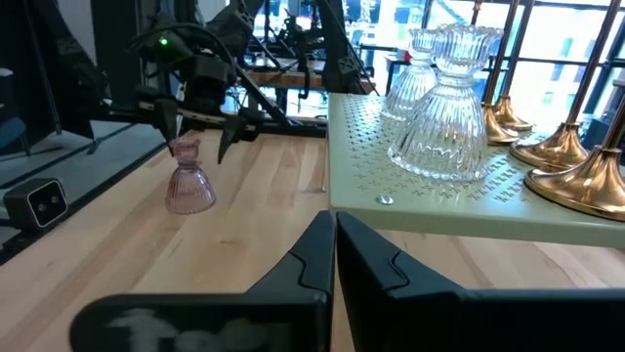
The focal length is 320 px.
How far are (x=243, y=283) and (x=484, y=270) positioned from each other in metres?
0.269

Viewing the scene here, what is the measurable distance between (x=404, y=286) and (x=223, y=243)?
0.343 m

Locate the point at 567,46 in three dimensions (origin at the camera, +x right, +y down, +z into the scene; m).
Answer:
(3.107, -1.580, 3.806)

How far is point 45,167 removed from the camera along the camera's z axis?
8.065ft

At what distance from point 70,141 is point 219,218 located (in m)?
3.378

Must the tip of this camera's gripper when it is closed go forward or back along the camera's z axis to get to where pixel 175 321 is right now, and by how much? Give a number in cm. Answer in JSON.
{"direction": "back", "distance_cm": 7.5}

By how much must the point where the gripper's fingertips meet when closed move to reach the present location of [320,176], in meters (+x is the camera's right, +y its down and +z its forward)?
(0.006, -0.019, 0.459)

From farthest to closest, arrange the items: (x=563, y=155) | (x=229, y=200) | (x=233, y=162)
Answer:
(x=233, y=162) > (x=229, y=200) > (x=563, y=155)

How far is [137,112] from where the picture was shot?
47.3 centimetres

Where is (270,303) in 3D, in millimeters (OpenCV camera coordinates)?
(-4, 14, 35)

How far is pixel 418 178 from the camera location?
0.200m

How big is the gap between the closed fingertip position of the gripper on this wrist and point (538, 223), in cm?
11.9

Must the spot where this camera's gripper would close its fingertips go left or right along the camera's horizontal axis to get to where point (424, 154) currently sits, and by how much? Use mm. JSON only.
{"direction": "right", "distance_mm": 65}

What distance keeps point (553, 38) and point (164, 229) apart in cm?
492.9

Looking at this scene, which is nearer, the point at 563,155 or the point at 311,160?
the point at 563,155

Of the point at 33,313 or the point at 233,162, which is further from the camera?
the point at 233,162

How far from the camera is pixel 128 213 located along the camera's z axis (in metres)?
0.420

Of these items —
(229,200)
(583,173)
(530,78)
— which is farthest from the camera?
(530,78)

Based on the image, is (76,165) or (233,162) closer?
(233,162)

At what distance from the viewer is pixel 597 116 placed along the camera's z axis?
3.493m

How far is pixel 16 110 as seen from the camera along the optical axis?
2533 mm

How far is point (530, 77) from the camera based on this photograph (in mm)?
4015

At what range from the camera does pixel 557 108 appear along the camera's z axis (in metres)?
4.061

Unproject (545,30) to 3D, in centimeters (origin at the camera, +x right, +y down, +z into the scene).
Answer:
(282.1, -176.1, 378.6)

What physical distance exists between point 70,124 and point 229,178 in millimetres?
3350

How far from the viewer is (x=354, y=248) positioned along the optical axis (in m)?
0.080

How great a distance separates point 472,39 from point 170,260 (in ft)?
1.120
